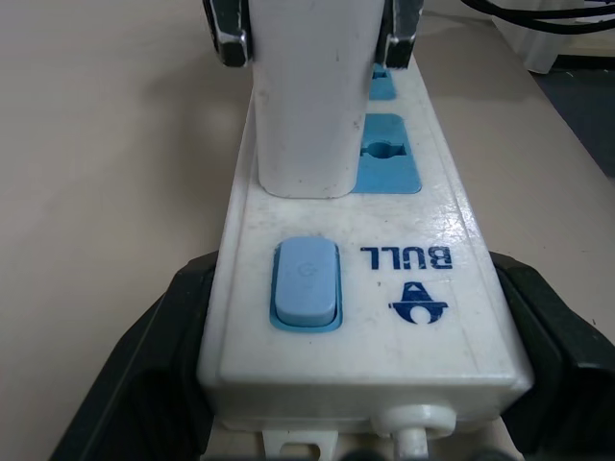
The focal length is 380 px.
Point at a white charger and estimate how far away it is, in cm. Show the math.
Position in the image: (323, 97)
Edges: (253, 99), (368, 99)
Span in the image = 368 - 253 = 115 px
Physical span: about 2.3 cm
Distance = focal length * physical span / span in the image = 380 * 2.3 / 115 = 7.6 cm
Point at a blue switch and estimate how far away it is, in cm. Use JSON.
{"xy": [305, 285], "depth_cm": 6.9}
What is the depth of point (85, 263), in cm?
10.8
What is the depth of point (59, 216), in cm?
12.0
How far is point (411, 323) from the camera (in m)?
0.068
